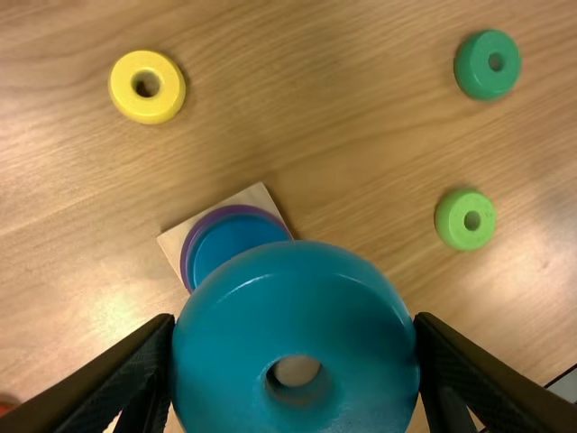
Operator: Depth reading at pixel (89, 169)?
(a) 43.1 centimeters
(b) 24.4 centimeters
(c) 7.8 centimeters
(d) 13.8 centimeters
Robot: b
Operator: Is pixel (536, 177) nearer to the point the photo was taken from than pixel (54, 231)?
(a) No
(b) Yes
Robot: a
Operator: Order pixel (322, 45) and pixel (563, 105) by distance to the camera: which is closest?
(a) pixel (563, 105)
(b) pixel (322, 45)
Robot: b
Operator: how far away is pixel (372, 88) from the camera in this shot
(a) 6.4 centimeters
(b) 29.2 centimeters
(c) 3.0 centimeters
(d) 13.7 centimeters
Robot: b
Operator: If you measured straight from pixel (89, 169) to pixel (322, 45) with a ruler, what would you get?
(a) 42.2 centimeters
(b) 19.7 centimeters
(c) 9.2 centimeters
Robot: b
Operator: At what distance from the camera does pixel (499, 112) appear?
(a) 46.0 centimeters
(b) 93.0 centimeters
(c) 32.4 centimeters
(d) 65.4 centimeters
Robot: c
